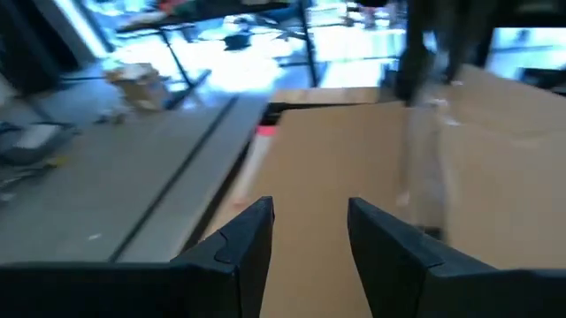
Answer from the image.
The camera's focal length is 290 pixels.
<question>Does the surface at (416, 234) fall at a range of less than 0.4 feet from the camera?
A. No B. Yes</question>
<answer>B.</answer>
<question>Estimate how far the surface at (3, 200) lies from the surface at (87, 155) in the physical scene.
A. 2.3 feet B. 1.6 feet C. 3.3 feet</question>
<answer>A.</answer>
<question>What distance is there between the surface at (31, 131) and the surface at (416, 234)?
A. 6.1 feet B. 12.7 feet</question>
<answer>B.</answer>
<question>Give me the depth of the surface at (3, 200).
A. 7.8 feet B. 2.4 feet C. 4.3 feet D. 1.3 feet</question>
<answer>A.</answer>
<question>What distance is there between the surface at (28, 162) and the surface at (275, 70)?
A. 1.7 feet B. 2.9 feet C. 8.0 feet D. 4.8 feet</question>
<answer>C.</answer>
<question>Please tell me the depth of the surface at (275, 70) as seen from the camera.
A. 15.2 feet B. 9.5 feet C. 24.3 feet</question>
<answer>B.</answer>
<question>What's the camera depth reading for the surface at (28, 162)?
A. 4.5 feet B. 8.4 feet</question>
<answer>B.</answer>
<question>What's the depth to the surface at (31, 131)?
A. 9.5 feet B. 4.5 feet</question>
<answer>A.</answer>
